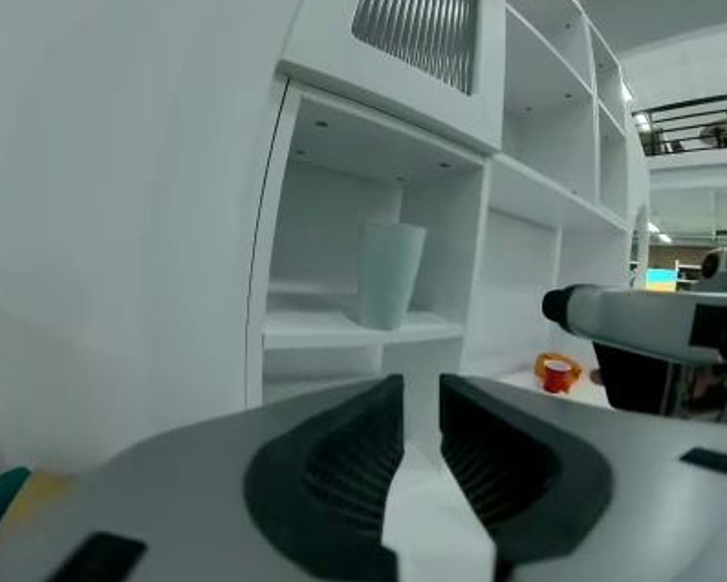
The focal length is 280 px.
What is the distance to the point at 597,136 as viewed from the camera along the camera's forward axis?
45.6 cm

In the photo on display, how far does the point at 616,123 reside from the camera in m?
0.497

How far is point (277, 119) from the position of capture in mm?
222

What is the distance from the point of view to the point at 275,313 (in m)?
0.343

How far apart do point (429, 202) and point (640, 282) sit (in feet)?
6.727

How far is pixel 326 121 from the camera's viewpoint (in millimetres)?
274

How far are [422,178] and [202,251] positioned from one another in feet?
1.175

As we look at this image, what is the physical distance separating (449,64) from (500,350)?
30.06 inches

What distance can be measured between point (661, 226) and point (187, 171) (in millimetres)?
6892

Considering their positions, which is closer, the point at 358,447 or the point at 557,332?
the point at 358,447

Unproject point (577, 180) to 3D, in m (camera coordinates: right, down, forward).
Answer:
(0.521, -0.259, 0.511)

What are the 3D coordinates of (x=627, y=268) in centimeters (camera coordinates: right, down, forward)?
(82.4, -3.7, 63.5)

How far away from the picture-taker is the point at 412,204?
1.608ft

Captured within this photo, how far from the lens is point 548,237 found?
2.620 ft

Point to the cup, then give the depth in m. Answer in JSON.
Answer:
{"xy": [390, 275], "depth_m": 0.299}

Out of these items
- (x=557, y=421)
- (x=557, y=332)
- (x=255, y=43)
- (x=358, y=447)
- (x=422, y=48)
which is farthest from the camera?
(x=557, y=332)

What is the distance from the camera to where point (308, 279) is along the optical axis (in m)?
0.503
